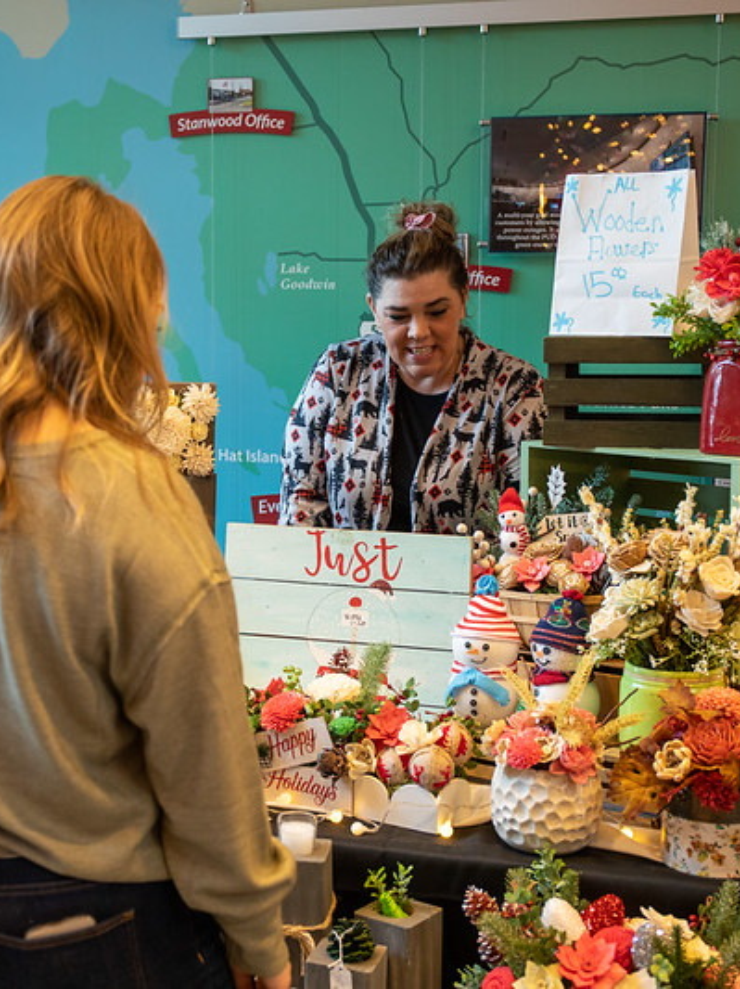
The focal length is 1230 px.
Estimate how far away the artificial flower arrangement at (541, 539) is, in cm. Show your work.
Edge pixels: (461, 531), (589, 531)
Actual size ≈ 21.2 cm
Size in the image = 589 - 461 = 128 px
Distance from the camera = focal length · actual size / size in the image = 1230 · 21.2 / 128 = 203.7 cm
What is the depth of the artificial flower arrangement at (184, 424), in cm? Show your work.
Edge pixels: (186, 383), (186, 476)
Actual size ≈ 17.3 cm
Size in the image = 476 - 383 = 93 px
Distance from the camera = focal length · actual size / size in the image = 1230 · 17.3 / 93 = 228.8 cm
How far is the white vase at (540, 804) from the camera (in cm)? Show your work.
Edge pixels: (490, 809), (603, 809)
Actual size ≈ 15.2 cm
Size in the image = 603 - 490 = 113 px
Distance from the camera = focal length · actual size / size in the image = 1230 · 15.2 / 113 = 165.5 cm
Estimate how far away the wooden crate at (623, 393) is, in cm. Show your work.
Edge pixels: (545, 392), (702, 392)
Actual size ≈ 28.0 cm
Size in the image = 702 - 545 = 157 px
Distance from the camera = focal length · actual size / size in the image = 1230 · 28.0 / 157 = 219.4 cm
